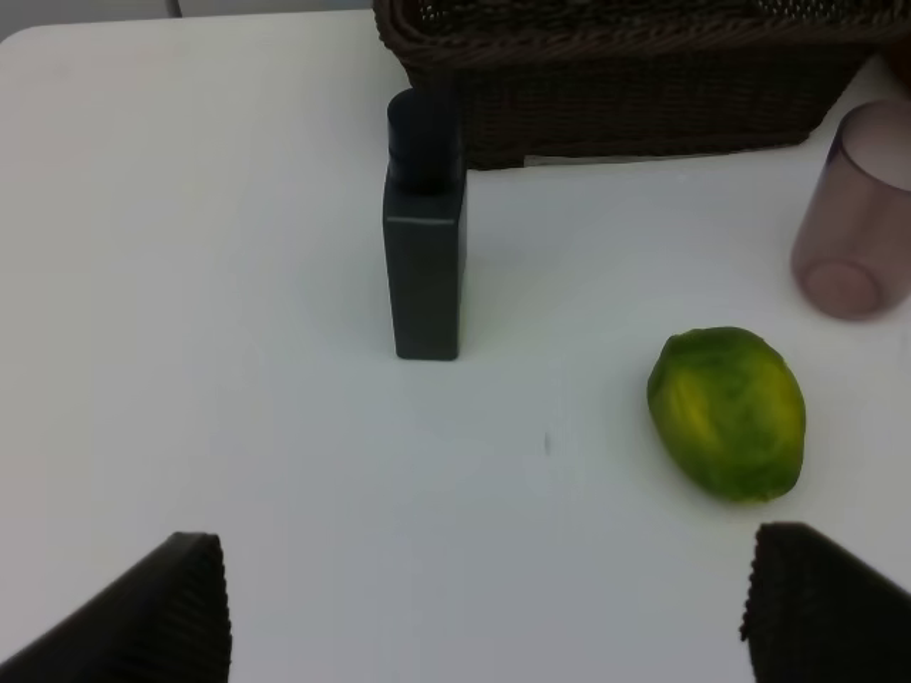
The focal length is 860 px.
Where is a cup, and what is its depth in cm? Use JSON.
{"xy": [851, 248], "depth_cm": 43.2}
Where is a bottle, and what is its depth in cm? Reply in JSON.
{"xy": [424, 177], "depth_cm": 35.8}
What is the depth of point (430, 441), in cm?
42.6
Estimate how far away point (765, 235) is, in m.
0.511
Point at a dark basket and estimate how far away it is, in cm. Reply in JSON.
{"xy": [551, 77], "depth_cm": 48.1}
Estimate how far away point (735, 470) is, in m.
0.377
